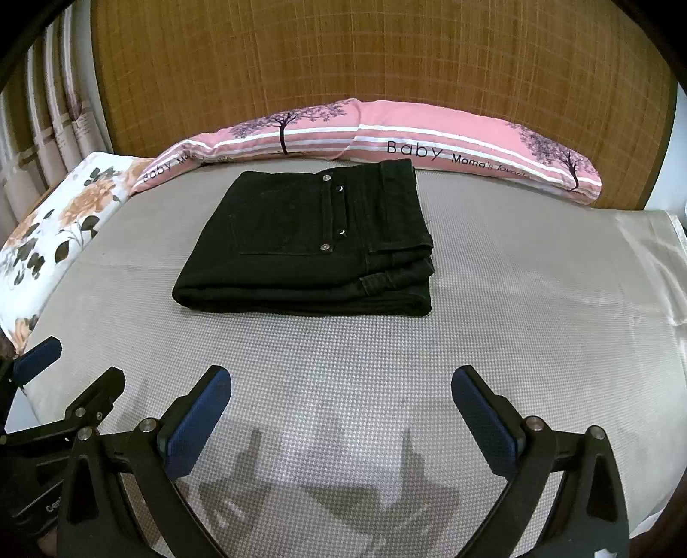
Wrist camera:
- So how far away from us is the long pink pillow at [387, 137] in this picture, in millimeters? No need to be exact. Answer in JSON.
- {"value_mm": 389}
- how far is the long pink pillow at [387, 137] from pixel [533, 326] in real life
Measure in millimeters. No need to be exact. Answer in JSON.
- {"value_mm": 361}
- Let me know the depth of the grey bed sheet at [515, 301]. Measure in millimeters. No need to be exact. Answer in JSON.
- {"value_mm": 241}
- Is pixel [528, 255] at a shallower depth than pixel [360, 85]? Answer in JSON.
- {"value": true}
- Depth reading at pixel [130, 210], in millimeters? No need to be exact. Answer in JSON.
- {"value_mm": 424}
